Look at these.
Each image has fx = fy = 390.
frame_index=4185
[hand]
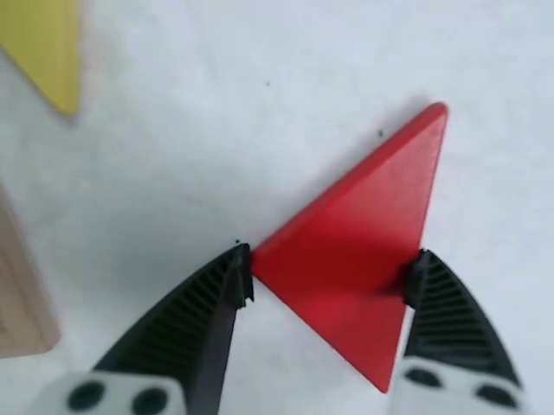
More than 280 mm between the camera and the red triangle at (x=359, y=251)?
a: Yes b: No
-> b
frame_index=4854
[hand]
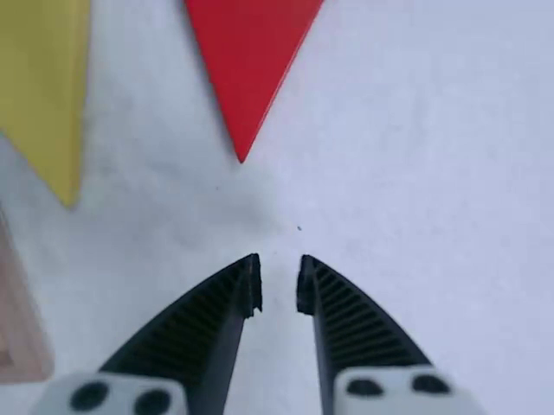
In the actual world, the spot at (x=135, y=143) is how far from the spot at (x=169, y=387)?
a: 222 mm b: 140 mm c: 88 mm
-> c
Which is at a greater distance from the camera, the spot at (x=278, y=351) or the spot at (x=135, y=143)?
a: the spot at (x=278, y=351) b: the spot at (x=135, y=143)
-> a
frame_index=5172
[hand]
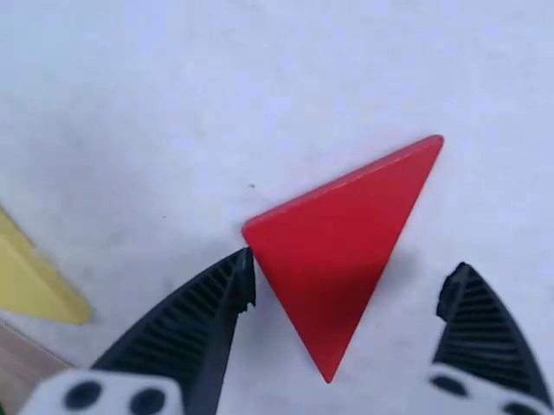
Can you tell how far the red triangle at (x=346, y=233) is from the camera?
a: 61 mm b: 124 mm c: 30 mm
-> b
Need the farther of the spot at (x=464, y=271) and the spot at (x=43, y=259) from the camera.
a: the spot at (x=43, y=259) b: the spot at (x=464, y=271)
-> a
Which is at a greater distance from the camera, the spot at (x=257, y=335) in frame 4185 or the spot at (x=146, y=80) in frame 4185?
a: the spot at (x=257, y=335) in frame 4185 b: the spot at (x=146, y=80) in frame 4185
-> a
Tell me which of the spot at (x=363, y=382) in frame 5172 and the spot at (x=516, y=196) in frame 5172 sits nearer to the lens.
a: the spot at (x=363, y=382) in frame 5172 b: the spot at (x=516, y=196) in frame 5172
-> b
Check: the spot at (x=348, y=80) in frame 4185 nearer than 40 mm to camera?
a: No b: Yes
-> a
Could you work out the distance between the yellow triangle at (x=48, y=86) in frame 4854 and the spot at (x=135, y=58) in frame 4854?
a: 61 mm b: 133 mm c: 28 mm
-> c
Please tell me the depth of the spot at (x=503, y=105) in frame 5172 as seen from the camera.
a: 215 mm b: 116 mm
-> b
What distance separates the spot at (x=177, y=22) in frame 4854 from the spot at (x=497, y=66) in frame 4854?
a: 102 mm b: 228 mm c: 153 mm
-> a
